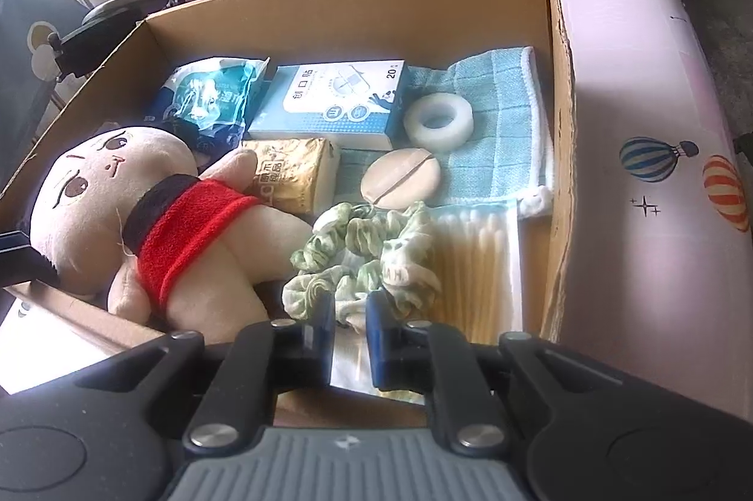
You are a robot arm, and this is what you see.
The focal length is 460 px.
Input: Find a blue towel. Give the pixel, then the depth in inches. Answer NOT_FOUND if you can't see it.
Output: 493,119, 13 inches
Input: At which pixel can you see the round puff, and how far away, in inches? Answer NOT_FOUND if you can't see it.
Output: 402,179, 13 inches
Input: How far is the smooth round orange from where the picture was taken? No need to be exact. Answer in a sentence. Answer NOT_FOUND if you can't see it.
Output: NOT_FOUND
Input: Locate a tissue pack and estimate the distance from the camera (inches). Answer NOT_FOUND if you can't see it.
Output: 293,173, 13 inches
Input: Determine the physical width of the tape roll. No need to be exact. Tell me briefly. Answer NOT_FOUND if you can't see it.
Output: Something like 2 inches.
